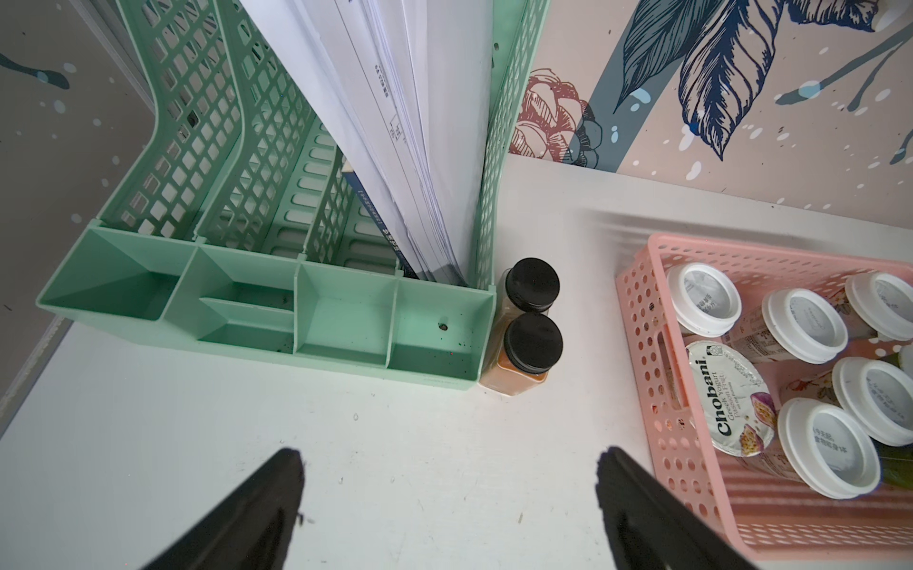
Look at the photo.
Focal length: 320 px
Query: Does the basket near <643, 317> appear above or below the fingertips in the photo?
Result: above
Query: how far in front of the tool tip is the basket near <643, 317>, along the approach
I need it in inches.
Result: 8.7 in
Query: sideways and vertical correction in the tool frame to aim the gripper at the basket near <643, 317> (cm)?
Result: 20.3 cm right; 9.8 cm down
